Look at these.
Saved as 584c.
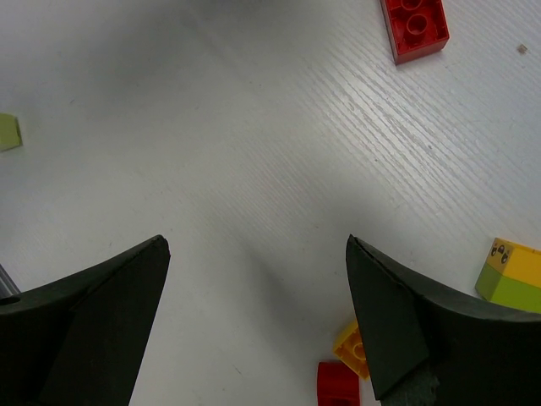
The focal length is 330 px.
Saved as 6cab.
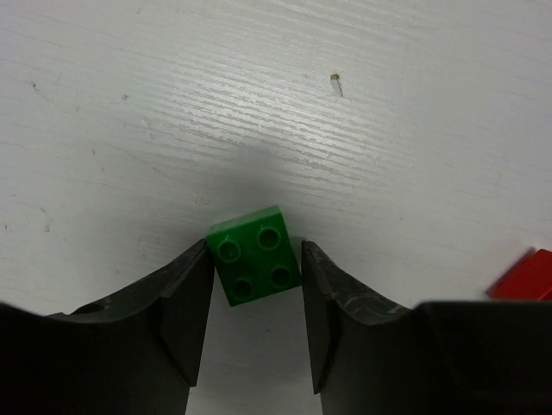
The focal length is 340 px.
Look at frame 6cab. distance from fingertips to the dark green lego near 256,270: 1.7 centimetres
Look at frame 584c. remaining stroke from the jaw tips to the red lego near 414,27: 15.2 centimetres
